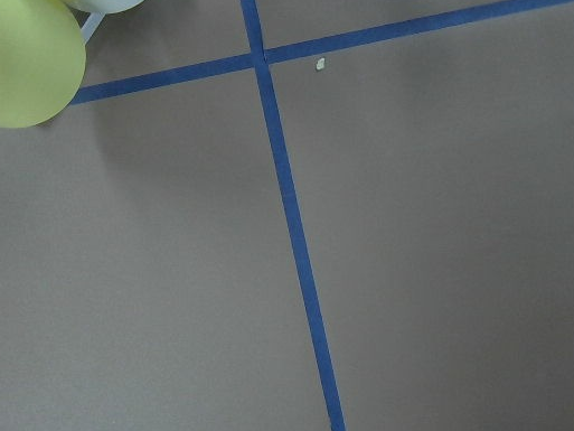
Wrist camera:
Input: Could you tell me how far apart the spot at (x=513, y=396) and the spot at (x=269, y=418) really are? [centimetres] Tell me briefly.
Output: Best guess: 17.1 cm.
Input: Can you tell how far the spot at (x=378, y=108) is from the camera? [centimetres] Tell me briefly.
Output: Approximately 34.9 cm.
Input: How far away from the viewer does the spot at (x=269, y=418) sit? [centimetres] Tell me briefly.
Output: I'd say 35.7 cm.
Input: is the camera less than 60 cm away from the spot at (x=191, y=27)
(yes/no)
Output: yes
Input: The spot at (x=549, y=100) closer than 60 cm to the lens? (yes/no)
Output: yes
Input: What's the depth of the spot at (x=188, y=176) in this frame? [centimetres] Tell me briefly.
Output: The spot at (x=188, y=176) sits about 34.7 cm away.
Input: How far is the spot at (x=513, y=396) from where the picture was taken? [centimetres] Tell me briefly.
Output: Somewhere near 36.2 cm.
